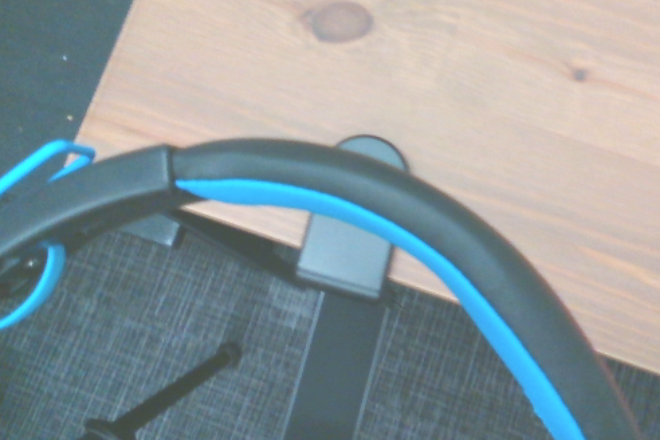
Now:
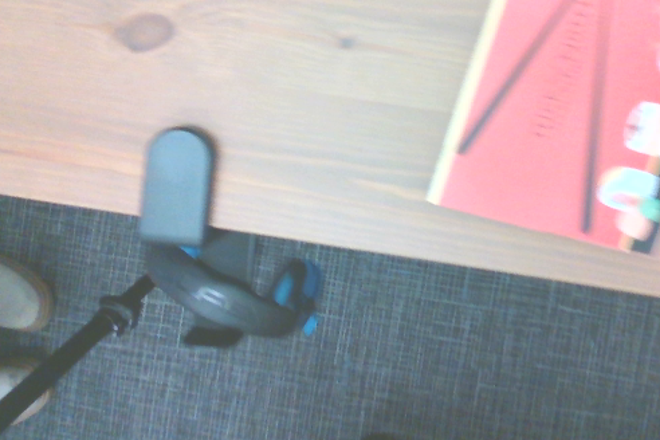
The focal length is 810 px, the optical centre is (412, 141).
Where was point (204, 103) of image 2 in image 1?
[402, 120]
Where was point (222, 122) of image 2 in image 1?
[418, 144]
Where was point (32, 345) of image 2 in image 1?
out of view
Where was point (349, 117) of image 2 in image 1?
[580, 169]
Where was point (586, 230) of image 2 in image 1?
out of view
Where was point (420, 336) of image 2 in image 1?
out of view
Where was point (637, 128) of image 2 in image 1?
out of view
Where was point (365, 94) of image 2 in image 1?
[605, 145]
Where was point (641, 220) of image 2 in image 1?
out of view
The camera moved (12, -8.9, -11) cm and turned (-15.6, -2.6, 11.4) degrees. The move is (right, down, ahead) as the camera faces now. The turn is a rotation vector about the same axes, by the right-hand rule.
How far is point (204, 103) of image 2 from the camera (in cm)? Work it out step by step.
In image 1: (402, 120)
Lens distortion: small
Without the rotation = (402, 120) rotated by (15.6, 2.6, -11.4) degrees = (412, -108)
Parallax in y = -108 - 103 = -211 px
Pixels from centre = -108 - 141 = -249 px
Depth = (focal length * move down - pixels from centre * move ahead) / parallax = (810 * (-8.9) - (-249) * (-11)) / (-211) = (-7209 - 2739) / (-211) = -9948 / (-211) = 47.1 cm
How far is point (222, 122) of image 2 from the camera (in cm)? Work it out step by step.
In image 1: (418, 144)
Lens distortion: small
Without the rotation = (418, 144) rotated by (15.6, 2.6, -11.4) degrees = (434, -86)
Parallax in x = 434 - 222 = 212 px
Pixels from centre = 434 - 412 = 22 px
Depth = (focal length * move right - pixels from centre * move ahead) / parallax = (810 * 12 - 22 * (-11)) / 212 = (9720 - (-242)) / 212 = 9962 / 212 = 47.0 cm
